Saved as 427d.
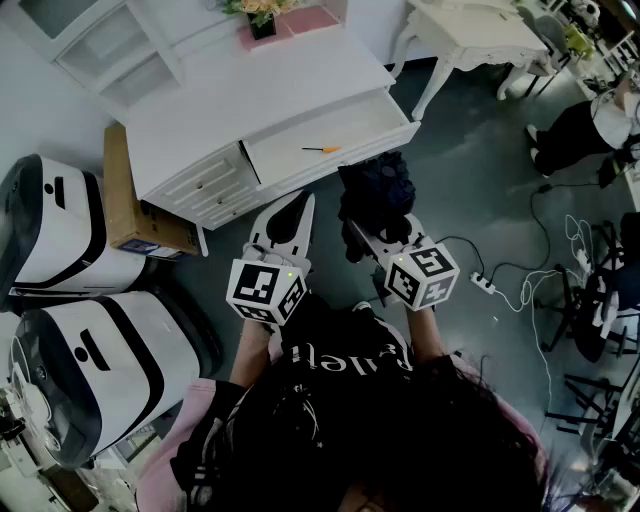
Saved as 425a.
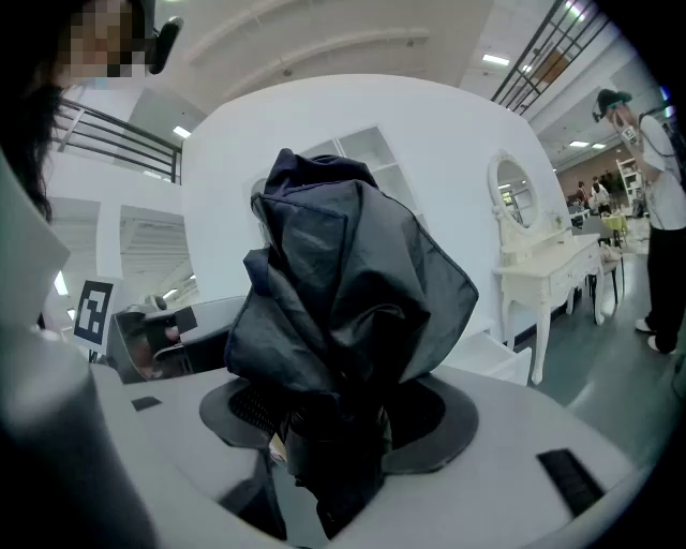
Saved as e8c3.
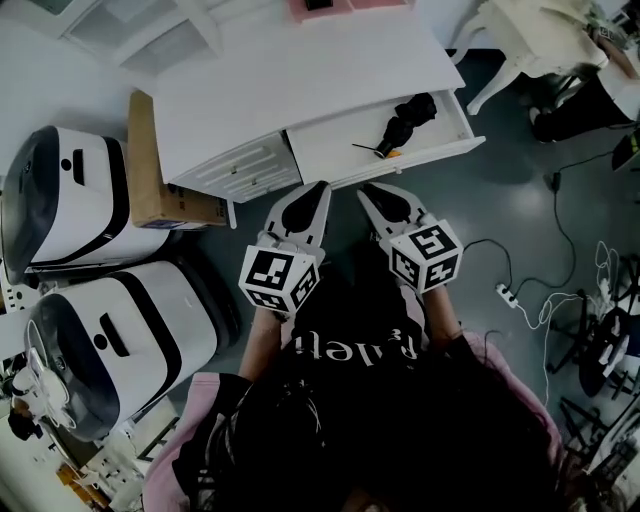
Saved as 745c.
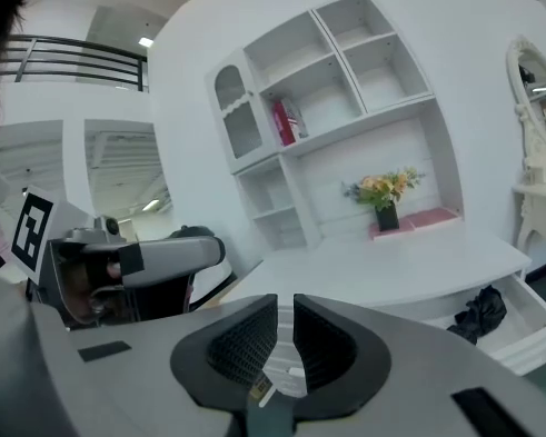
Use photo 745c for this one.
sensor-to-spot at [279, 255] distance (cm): 92.2
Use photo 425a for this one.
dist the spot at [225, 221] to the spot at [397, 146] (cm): 154.0
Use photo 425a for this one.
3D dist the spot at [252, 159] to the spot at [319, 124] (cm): 62.7
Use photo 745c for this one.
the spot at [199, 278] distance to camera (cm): 93.1
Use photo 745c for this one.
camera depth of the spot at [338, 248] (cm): 73.3
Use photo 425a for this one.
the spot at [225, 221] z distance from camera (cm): 124.7
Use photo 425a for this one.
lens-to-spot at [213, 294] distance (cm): 134.9
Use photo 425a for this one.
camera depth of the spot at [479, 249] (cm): 94.0
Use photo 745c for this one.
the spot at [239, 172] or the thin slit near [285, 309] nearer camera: thin slit near [285, 309]
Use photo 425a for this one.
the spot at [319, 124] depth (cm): 98.2
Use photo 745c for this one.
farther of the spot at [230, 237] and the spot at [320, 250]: spot at [230, 237]
